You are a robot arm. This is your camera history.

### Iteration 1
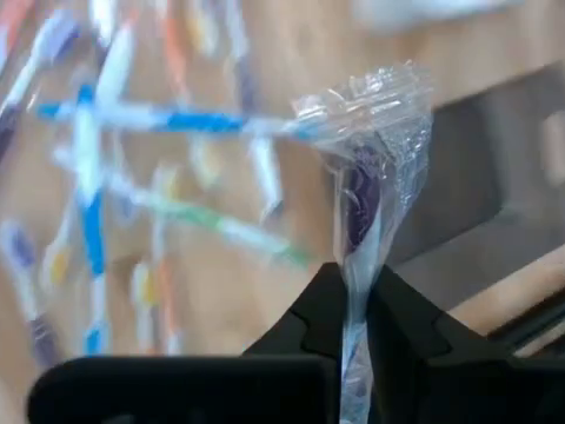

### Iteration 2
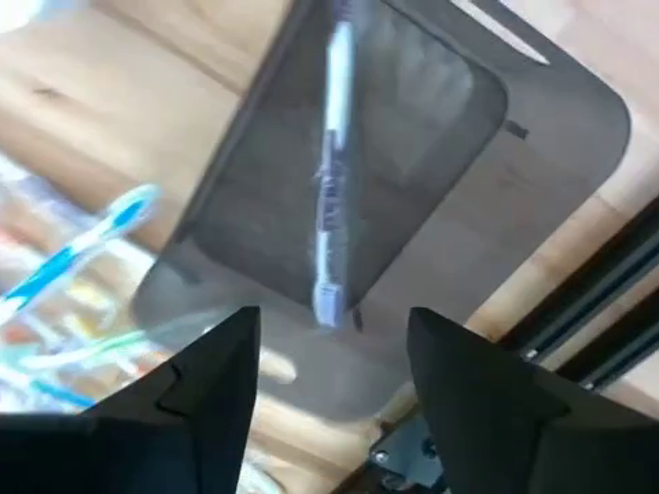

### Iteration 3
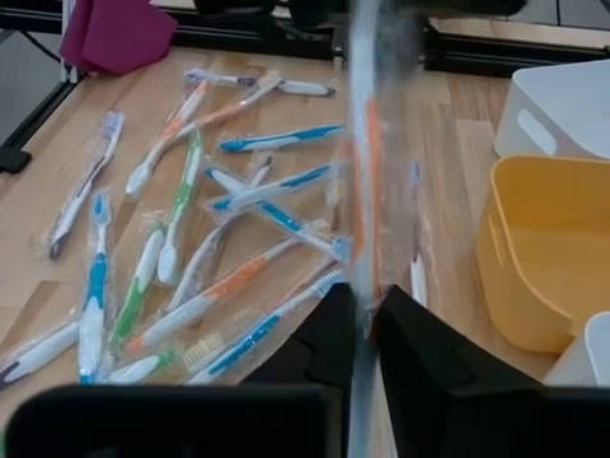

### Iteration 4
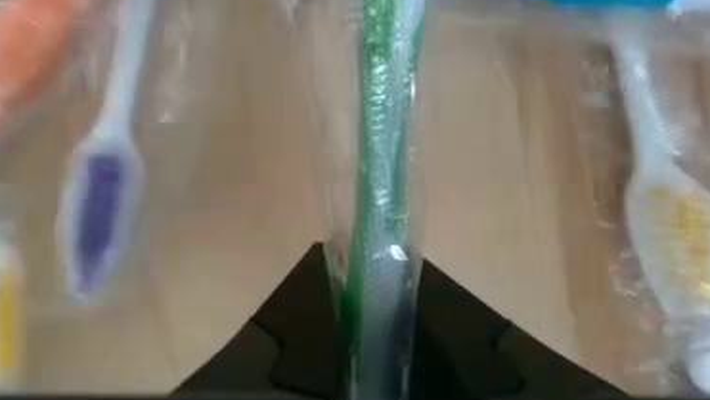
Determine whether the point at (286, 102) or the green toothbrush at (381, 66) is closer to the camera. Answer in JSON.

{"answer": "green toothbrush at (381, 66)"}

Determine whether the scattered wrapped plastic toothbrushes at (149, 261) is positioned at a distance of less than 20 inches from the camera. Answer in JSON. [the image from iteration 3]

{"answer": true}

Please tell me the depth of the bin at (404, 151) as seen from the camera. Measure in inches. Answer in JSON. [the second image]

{"answer_in": 9.8}

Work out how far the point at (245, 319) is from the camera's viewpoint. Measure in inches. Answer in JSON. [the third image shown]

{"answer_in": 12.0}

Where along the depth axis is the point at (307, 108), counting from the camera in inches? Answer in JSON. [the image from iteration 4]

{"answer_in": 4.9}

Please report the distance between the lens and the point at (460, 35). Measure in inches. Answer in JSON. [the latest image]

{"answer_in": 4.9}

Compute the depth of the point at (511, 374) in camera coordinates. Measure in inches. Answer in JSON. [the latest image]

{"answer_in": 2.6}

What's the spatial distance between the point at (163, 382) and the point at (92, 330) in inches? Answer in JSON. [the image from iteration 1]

{"answer_in": 10.8}

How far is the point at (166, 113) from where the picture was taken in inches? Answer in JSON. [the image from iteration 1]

{"answer_in": 10.7}

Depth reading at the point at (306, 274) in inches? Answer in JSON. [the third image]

{"answer_in": 12.9}

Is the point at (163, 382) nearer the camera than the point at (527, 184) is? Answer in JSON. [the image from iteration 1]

{"answer": true}

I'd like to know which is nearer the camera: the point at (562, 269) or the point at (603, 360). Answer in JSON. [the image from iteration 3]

{"answer": "point at (603, 360)"}

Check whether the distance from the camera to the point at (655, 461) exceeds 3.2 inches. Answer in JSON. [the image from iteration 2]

{"answer": false}

